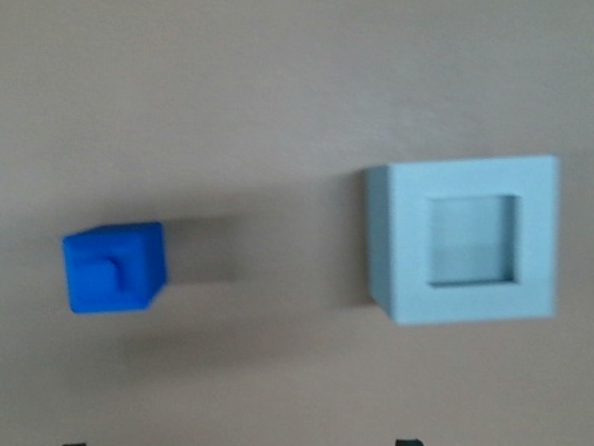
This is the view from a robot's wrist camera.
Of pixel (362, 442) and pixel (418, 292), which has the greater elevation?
pixel (418, 292)
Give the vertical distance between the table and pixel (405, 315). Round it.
0.07 m
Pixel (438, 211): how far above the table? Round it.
0.07 m
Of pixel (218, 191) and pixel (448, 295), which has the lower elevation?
pixel (218, 191)
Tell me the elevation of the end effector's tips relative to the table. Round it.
0.21 m
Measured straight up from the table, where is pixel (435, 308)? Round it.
0.08 m
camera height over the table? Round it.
0.36 m
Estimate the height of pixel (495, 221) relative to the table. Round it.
0.07 m
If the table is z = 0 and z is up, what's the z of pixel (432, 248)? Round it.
0.07 m
